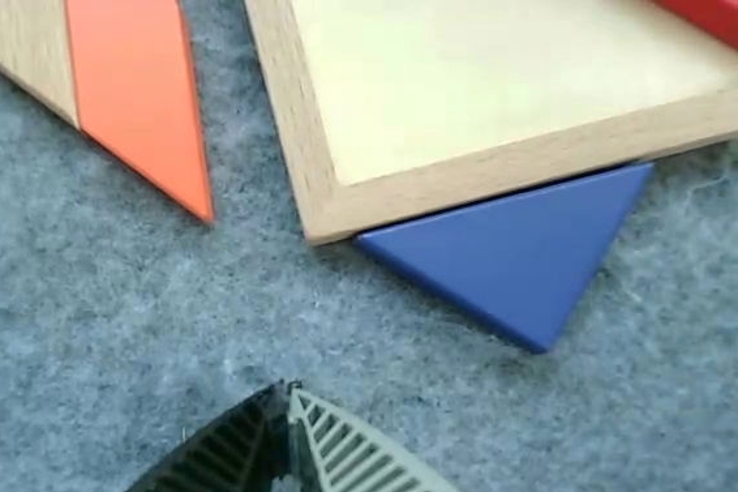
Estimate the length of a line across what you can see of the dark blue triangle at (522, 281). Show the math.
Actual size ≈ 3.3 cm
Edges: (502, 198), (540, 352)
Size in the image = √((540 − 502)² + (352 − 198)²) = 159 px
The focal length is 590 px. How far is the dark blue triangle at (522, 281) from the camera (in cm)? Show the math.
Depth = focal length × actual size / size in the image = 590 × 3.3 / 159 = 12.2 cm
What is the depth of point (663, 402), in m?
0.130
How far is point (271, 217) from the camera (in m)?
0.134
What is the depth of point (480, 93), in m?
0.133
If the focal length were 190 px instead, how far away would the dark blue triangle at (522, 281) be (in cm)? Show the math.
Depth = focal length × actual size / size in the image = 190 × 3.3 / 159 = 3.9 cm
